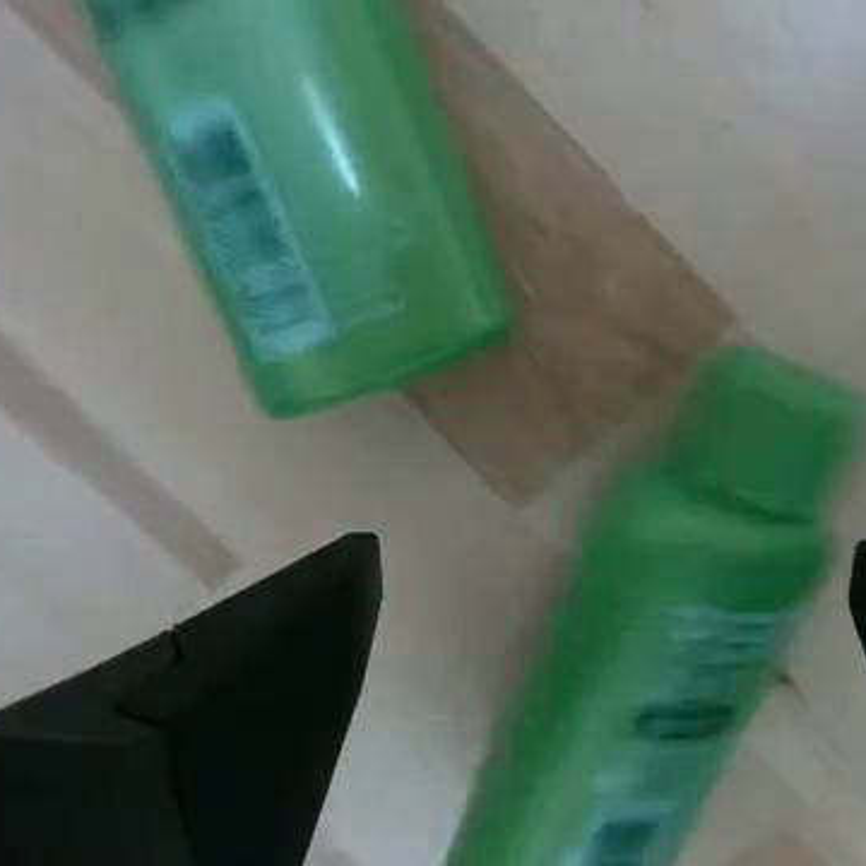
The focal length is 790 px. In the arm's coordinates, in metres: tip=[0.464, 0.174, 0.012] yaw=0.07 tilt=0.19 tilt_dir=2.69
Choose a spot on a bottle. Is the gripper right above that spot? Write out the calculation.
Bottle: pixel (701, 564)
Spot straight below the gripper: (621, 569)
Gap right in the picture ≈ 0.010 m
Gap up in the picture ≈ 0.003 m
Picture right, in the arm's axes = (cos(yaw), sin(yaw)) = (cos(0.07), sin(0.07)) = (0.998, 0.070)
Picture up, in the arm's axes = (-sin(yaw), cos(yaw)) = (-0.070, 0.998)
Move = gap right · picture right + gap up · picture up = 0.010 · (0.998, 0.070) + 0.003 · (-0.070, 0.998) = (0.010, 0.004) m
New position = tip + move = (0.464, 0.174) + (0.010, 0.004) = (0.474, 0.178) m
Distance to move = √(0.010² + 0.004²) = 0.011 m
Lined up (within 0.02 m)? 0.011 < 0.02, so yes
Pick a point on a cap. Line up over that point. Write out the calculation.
Cap: pixel (766, 434)
Spot straight below the gripper: (621, 569)
Gap right in the picture ≈ 0.018 m
Gap up in the picture ≈ 0.020 m
Picture right, in the arm's axes = (cos(yaw), sin(yaw)) = (cos(0.07), sin(0.07)) = (0.998, 0.070)
Picture up, in the arm's axes = (-sin(yaw), cos(yaw)) = (-0.070, 0.998)
Move = gap right · picture right + gap up · picture up = 0.018 · (0.998, 0.070) + 0.020 · (-0.070, 0.998) = (0.017, 0.021) m
New position = tip + move = (0.464, 0.174) + (0.017, 0.021) = (0.481, 0.195) m
Distance to move = √(0.017² + 0.021²) = 0.027 m
Lined up already (within 0.02 m)? 0.027 ≥ 0.02, so no
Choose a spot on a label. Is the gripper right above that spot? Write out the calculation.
Label: pixel (232, 193)
Spot straight below the gripper: (621, 569)
Gap right in the picture ≈ -0.047 m
Gap up in the picture ≈ 0.049 m
Picture right, in the arm's axes = (cos(yaw), sin(yaw)) = (cos(0.07), sin(0.07)) = (0.998, 0.070)
Picture up, in the arm's axes = (-sin(yaw), cos(yaw)) = (-0.070, 0.998)
Move = gap right · picture right + gap up · picture up = -0.047 · (0.998, 0.070) + 0.049 · (-0.070, 0.998) = (-0.050, 0.046) m
New position = tip + move = (0.464, 0.174) + (-0.050, 0.046) = (0.414, 0.220) m
Distance to move = √((-0.050)² + 0.046²) = 0.068 m
Lined up (within 0.02 m)? 0.068 ≥ 0.02, so no
